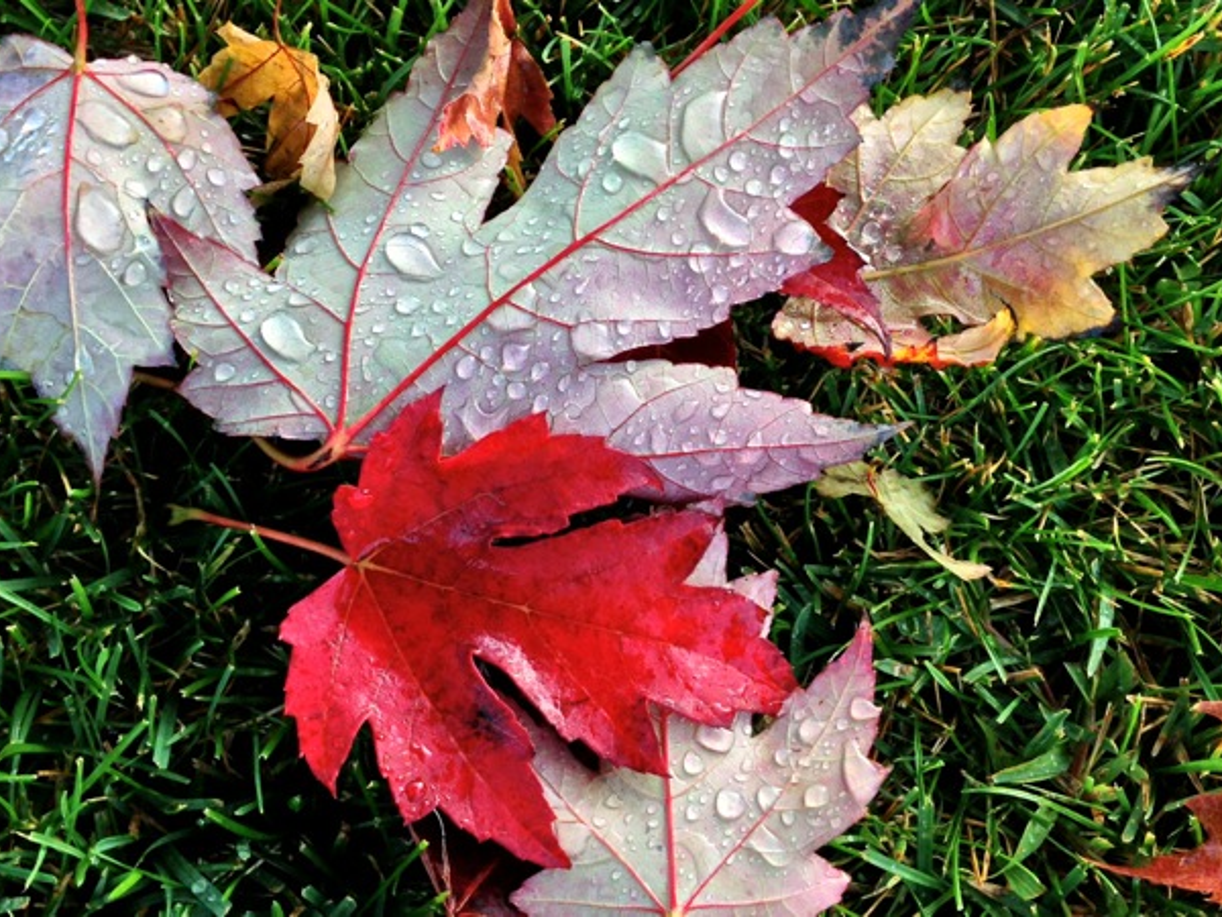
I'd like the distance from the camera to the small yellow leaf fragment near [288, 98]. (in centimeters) 31.9 cm
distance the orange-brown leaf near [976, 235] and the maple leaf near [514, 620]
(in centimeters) 10.3 cm
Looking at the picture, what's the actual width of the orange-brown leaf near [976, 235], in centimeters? 4.2 cm
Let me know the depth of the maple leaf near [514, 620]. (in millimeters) 278 mm
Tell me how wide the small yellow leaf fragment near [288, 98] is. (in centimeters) 1.7 cm
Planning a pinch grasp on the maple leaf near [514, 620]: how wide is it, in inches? 2.7 in
